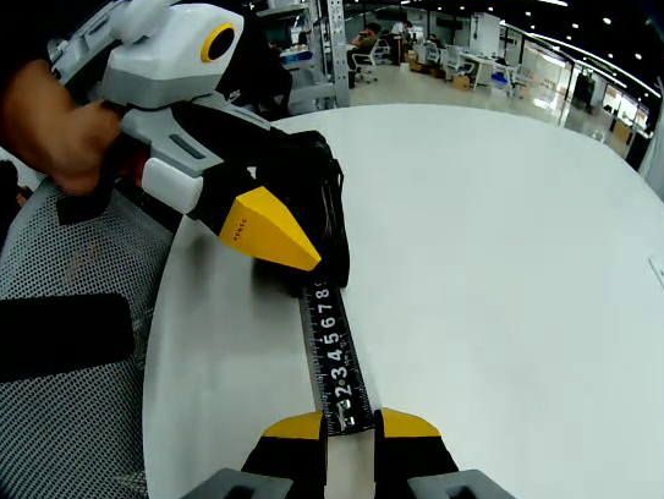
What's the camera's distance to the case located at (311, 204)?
Somewhere near 149 millimetres.
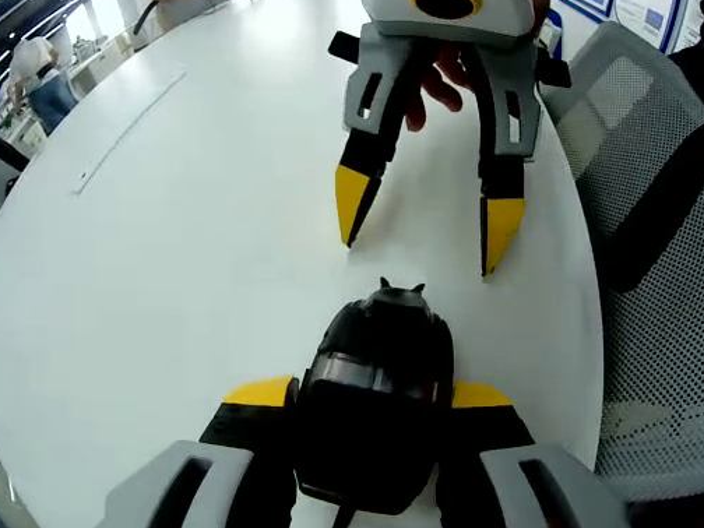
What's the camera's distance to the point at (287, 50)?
Somewhere near 385 millimetres.
